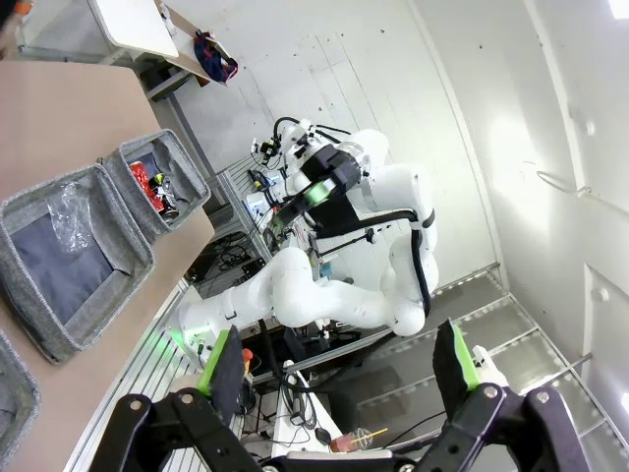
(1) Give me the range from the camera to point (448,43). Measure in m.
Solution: 2.86
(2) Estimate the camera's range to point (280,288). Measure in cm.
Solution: 87
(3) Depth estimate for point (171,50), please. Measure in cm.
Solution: 130
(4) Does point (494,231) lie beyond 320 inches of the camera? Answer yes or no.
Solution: no
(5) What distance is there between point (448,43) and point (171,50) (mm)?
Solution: 2649
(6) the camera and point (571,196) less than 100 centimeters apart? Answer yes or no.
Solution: no
